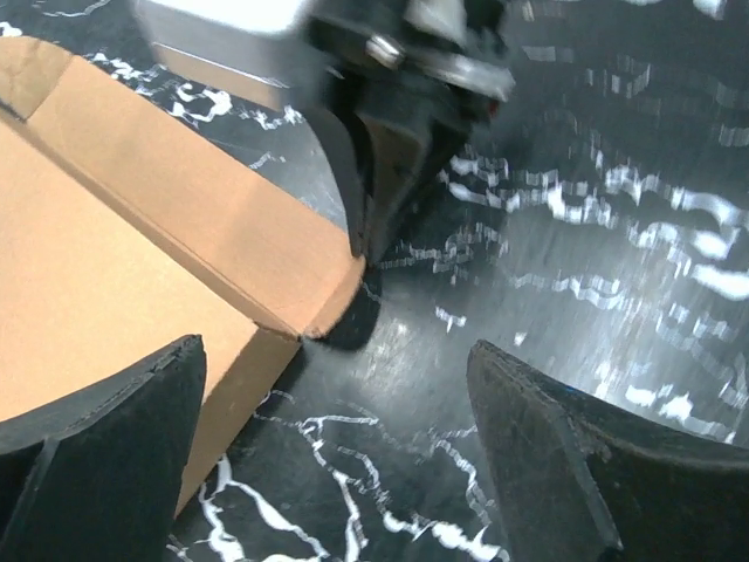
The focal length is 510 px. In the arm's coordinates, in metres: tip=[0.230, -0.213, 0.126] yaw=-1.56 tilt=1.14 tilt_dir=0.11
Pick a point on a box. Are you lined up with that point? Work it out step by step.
Box: at (71, 237)
Spot straight below the gripper: (386, 375)
Offset right in the image ≈ -0.140 m
Offset up in the image ≈ 0.063 m
Image right, in the arm's axes = (cos(yaw), sin(yaw)) = (cos(-1.56), sin(-1.56)) = (0.011, -1.000)
Image up, in the arm's axes = (-sin(yaw), cos(yaw)) = (1.000, 0.011)
Move = offset right · image right + offset up · image up = -0.140 · (0.011, -1.000) + 0.063 · (1.000, 0.011) = (0.061, 0.141) m
Goal = tip + move = (0.230, -0.213) + (0.061, 0.141) = (0.291, -0.072) m
Length of the move = √(0.061² + 0.141²) = 0.154 m
Lined up (within 0.02 m)? 0.154 ≥ 0.02, so no
